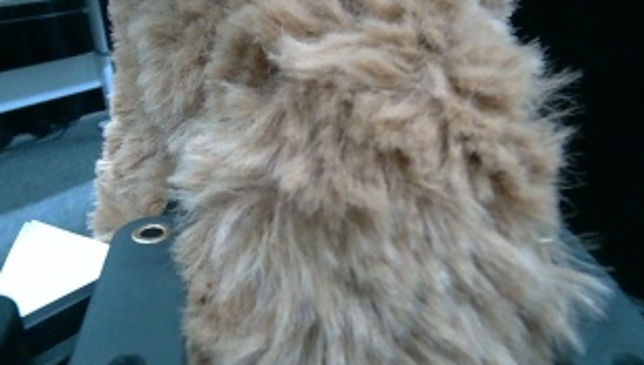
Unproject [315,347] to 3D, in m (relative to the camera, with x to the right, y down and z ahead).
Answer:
(-0.001, 0.022, 0.061)

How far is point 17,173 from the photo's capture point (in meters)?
1.727

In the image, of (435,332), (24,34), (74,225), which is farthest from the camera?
(24,34)

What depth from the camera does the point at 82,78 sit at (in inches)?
73.50

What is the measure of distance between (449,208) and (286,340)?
2.8 cm

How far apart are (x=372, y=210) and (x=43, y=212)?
1765mm

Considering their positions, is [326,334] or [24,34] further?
[24,34]

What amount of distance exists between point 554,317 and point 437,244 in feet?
0.058

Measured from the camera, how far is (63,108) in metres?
2.057

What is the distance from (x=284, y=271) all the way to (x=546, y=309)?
35mm

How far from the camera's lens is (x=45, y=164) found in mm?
1791

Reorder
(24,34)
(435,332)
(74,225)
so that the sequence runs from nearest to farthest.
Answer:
(435,332) < (74,225) < (24,34)

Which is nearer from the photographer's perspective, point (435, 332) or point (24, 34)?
point (435, 332)

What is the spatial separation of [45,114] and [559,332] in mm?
2355

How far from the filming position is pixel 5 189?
1630 millimetres

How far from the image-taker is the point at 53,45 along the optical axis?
5.805ft

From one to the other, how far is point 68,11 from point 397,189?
207.7 centimetres

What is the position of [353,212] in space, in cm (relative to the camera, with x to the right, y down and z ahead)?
(0.4, 0.4, 6.1)

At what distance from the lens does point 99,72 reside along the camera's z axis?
1919 millimetres

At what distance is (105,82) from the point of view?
6.322 ft

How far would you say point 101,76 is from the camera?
1.923 metres

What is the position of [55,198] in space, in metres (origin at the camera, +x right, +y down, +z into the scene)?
(-0.978, 0.058, 1.600)

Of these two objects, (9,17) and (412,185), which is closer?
(412,185)
